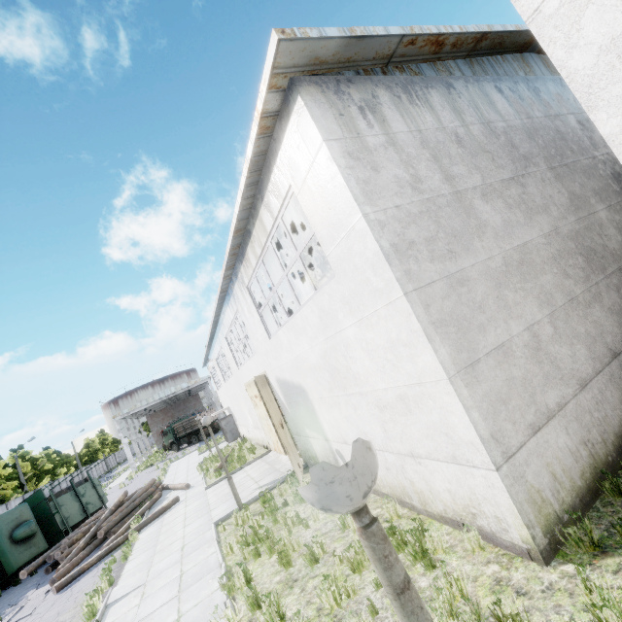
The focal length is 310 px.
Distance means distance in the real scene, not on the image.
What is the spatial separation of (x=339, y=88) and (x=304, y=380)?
23.4ft

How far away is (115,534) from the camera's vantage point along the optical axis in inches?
607

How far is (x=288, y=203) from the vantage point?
6.73m

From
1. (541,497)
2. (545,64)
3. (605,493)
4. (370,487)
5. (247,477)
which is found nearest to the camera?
(370,487)

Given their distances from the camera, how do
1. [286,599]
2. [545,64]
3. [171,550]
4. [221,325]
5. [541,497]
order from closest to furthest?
[541,497]
[286,599]
[545,64]
[171,550]
[221,325]

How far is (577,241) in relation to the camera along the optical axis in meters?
6.63

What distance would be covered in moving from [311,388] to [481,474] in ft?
17.0

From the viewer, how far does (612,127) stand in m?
2.22

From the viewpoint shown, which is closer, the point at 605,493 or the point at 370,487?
the point at 370,487

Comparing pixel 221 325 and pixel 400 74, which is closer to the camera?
pixel 400 74

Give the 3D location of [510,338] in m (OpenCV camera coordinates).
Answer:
(3.23, 0.45, 5.04)

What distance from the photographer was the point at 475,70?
738 centimetres

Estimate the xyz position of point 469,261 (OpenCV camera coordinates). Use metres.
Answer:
(2.69, -0.83, 5.26)

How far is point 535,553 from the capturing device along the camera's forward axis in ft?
13.4

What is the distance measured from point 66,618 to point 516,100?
60.7ft

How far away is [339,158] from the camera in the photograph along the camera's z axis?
16.2 feet

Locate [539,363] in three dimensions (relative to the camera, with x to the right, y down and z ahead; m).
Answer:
(3.75, 0.87, 5.09)

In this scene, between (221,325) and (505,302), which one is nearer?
(505,302)

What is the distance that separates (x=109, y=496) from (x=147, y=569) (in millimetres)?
28502

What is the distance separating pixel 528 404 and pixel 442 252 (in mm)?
2676

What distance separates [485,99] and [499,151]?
4.92 ft

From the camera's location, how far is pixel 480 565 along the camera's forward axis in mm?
4469

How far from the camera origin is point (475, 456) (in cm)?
440
